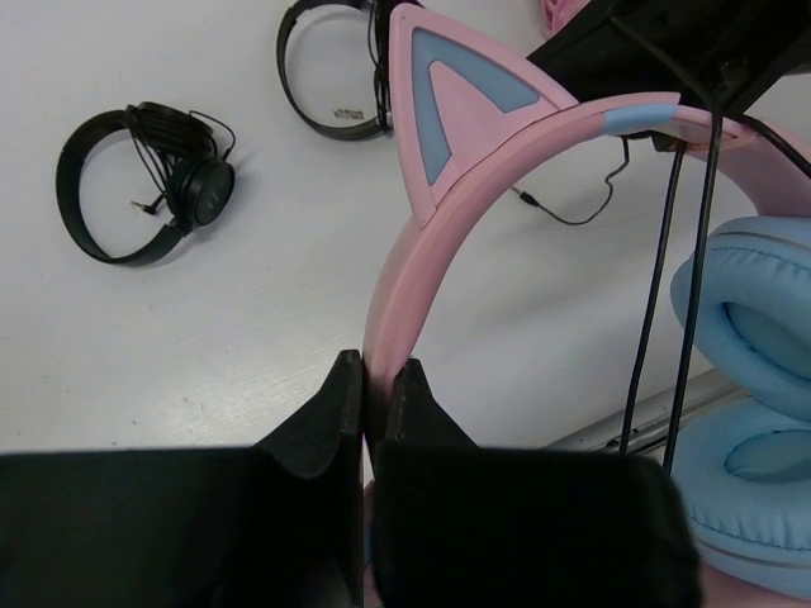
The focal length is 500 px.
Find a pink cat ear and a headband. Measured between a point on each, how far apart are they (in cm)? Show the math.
Pink cat ear: at (465, 91), depth ≈ 11.8 cm
Headband: at (483, 117), depth ≈ 11.9 cm
Offset across the image ≈ 0.7 cm
Depth offset = 11.9 - 11.8 = 0.1 cm
Straight-line distance = √(offset across the image² + depth offset²) = √(0.7² + 0.1²) = 0.7 cm
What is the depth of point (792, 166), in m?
0.14
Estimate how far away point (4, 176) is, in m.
0.50
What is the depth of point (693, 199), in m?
0.51
